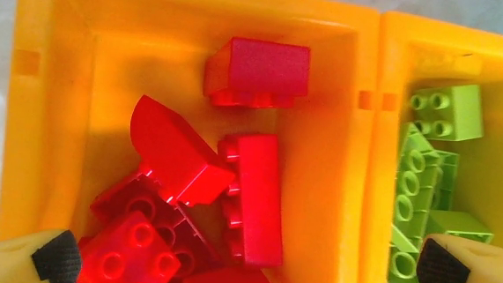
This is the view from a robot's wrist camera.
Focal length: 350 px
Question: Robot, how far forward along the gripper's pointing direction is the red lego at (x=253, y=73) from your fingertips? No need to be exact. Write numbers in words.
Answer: Two inches.

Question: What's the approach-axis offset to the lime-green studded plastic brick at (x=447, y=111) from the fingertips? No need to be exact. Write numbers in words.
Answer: Five inches.

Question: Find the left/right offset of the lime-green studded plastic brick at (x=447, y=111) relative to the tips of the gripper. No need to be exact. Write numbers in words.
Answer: Five inches to the right.

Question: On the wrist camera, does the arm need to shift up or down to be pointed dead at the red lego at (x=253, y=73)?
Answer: Up.

